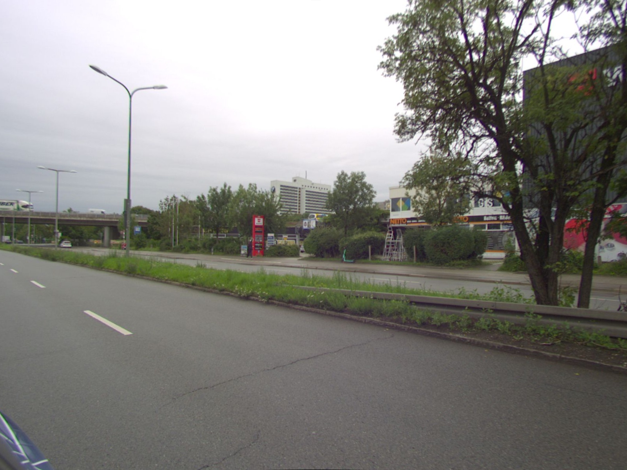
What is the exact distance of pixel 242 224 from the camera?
48.3 m

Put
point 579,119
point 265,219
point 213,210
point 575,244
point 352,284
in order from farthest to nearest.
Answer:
1. point 213,210
2. point 265,219
3. point 575,244
4. point 352,284
5. point 579,119

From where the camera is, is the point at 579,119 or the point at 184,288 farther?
the point at 184,288

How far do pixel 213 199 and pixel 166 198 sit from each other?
54.5 feet

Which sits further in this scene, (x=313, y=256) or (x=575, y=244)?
(x=313, y=256)

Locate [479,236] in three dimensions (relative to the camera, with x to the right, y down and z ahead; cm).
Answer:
(1095, 10, 2562)

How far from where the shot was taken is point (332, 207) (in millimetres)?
32074

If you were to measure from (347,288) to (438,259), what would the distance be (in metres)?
18.7

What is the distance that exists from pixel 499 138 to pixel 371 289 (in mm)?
3971

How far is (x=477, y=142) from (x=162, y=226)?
7215cm

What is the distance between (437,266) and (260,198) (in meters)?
24.7

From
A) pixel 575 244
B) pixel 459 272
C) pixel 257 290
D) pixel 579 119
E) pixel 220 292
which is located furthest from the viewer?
pixel 575 244

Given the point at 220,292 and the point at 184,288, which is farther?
the point at 184,288

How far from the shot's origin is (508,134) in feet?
19.0

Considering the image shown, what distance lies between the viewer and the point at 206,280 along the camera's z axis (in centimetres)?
1158

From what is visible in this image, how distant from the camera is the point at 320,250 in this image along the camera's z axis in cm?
3486

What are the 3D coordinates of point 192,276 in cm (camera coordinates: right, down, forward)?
(-391, 130, 1269)

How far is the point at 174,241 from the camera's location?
64.0 metres

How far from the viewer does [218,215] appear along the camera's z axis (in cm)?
5059

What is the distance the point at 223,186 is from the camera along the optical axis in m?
51.2

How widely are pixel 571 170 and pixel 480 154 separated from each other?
225 centimetres

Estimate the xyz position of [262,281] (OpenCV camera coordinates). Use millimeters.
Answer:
(-1298, 1141, 9957)

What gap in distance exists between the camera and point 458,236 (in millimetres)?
24314
